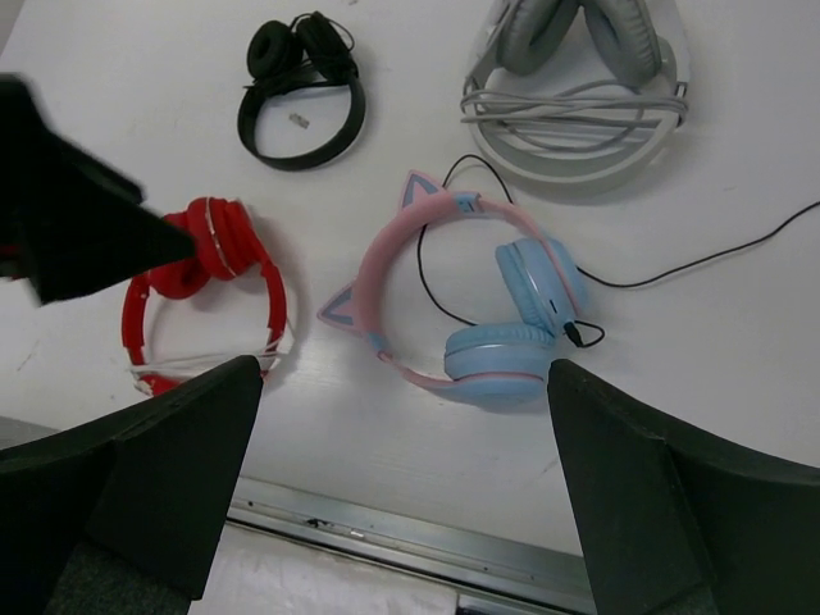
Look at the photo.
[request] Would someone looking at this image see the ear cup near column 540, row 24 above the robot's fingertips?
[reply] Yes
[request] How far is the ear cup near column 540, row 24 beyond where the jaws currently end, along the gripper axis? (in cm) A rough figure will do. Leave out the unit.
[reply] 40
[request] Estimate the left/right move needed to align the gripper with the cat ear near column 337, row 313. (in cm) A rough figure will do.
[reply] 7 to the left
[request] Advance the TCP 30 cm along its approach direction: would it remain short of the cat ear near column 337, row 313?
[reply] No
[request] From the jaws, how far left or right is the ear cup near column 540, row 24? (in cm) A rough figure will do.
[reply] 11 to the right
